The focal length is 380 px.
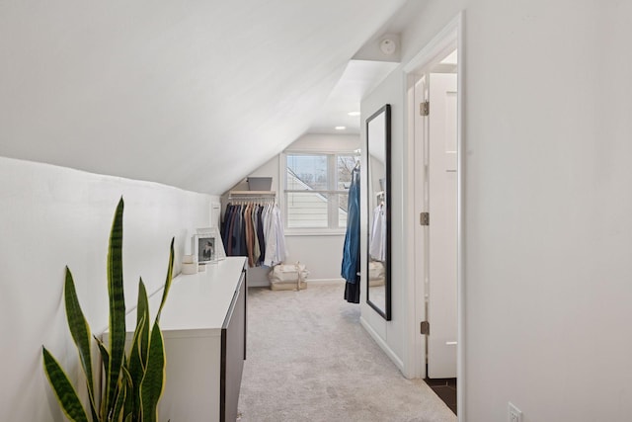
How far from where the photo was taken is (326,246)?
5922 mm

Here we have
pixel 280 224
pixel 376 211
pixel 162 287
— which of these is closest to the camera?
pixel 162 287

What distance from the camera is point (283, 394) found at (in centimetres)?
236

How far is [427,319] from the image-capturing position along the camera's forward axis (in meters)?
2.63

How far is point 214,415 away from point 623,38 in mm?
1675

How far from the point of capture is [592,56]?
111cm

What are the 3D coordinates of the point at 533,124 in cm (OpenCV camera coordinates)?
(79, -31, 136)

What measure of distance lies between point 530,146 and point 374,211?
196 centimetres

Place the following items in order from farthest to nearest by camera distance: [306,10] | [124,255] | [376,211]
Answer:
1. [376,211]
2. [124,255]
3. [306,10]

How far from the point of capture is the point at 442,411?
2.17 meters

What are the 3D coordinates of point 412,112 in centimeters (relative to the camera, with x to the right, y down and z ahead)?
(67, -68, 260)

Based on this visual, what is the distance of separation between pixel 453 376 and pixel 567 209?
1843 millimetres

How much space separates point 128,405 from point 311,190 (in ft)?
16.4

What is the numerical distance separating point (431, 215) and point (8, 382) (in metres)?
2.35

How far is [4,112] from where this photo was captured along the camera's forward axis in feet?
2.30

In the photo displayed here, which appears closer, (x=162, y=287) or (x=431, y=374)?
(x=162, y=287)

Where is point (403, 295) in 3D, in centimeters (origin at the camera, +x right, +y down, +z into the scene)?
(62, 61, 269)

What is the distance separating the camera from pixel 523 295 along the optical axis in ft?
4.69

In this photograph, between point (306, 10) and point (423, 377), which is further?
point (423, 377)

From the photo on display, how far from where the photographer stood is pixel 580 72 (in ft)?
3.78

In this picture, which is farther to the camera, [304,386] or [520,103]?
[304,386]

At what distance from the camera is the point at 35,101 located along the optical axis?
0.74 m

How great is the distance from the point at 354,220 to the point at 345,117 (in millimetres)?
1513
